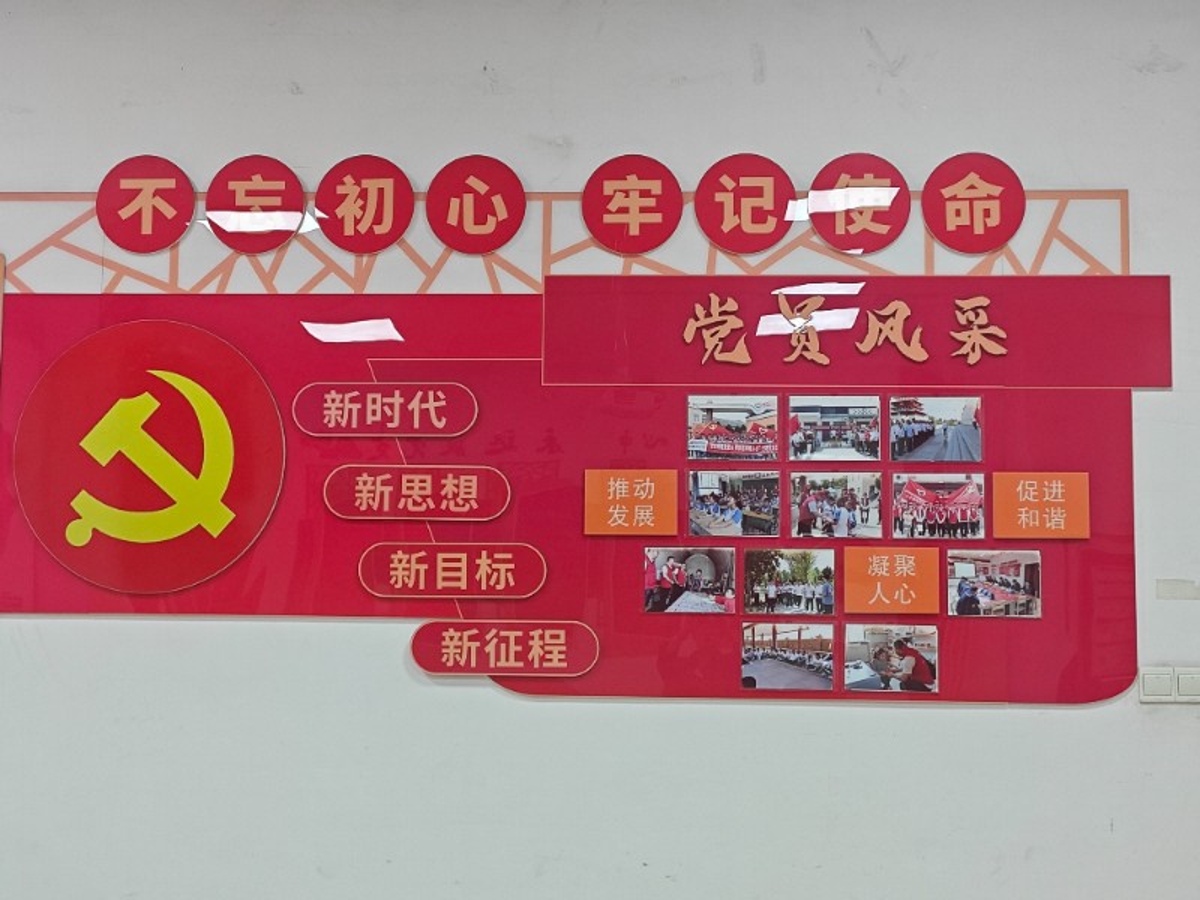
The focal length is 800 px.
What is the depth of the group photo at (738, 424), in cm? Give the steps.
Edge pixels: (687, 428), (777, 428)
Actual span ≈ 23.1 cm
Span in pixels = 777 - 687 = 90 px
Depth = focal length · actual span / span in pixels = 800 · 23.1 / 90 = 205.3 cm
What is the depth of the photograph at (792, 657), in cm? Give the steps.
Edge pixels: (741, 656), (832, 656)
Actual span ≈ 23.1 cm
Span in pixels = 832 - 741 = 91 px
Depth = focal length · actual span / span in pixels = 800 · 23.1 / 91 = 203.1 cm
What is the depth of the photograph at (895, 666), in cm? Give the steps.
Edge pixels: (844, 658), (937, 658)
Actual span ≈ 23.4 cm
Span in pixels = 937 - 844 = 93 px
Depth = focal length · actual span / span in pixels = 800 · 23.4 / 93 = 201.3 cm
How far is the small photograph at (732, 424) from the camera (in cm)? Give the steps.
Edge pixels: (687, 428), (777, 428)
Actual span ≈ 23.1 cm
Span in pixels = 777 - 687 = 90 px
Depth = focal length · actual span / span in pixels = 800 · 23.1 / 90 = 205.3 cm
